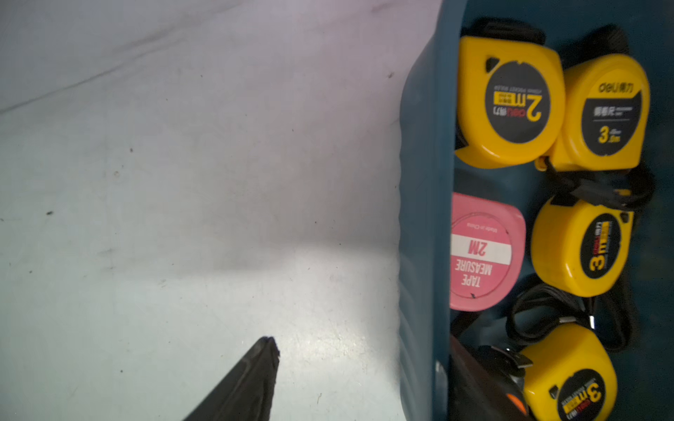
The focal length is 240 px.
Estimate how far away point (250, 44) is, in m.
0.109
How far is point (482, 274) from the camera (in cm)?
11.7
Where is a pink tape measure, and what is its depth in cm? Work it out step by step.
Position in the image: (488, 224)
Endpoints: (485, 308), (489, 200)
Size in the image = √((489 − 485)² + (308 − 200)²) = 108 px
True size ≈ 5.1 cm
Depth = focal length × true size ÷ size in the image = 240 × 5.1 ÷ 108 = 11.3 cm
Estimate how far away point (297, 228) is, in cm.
12.4
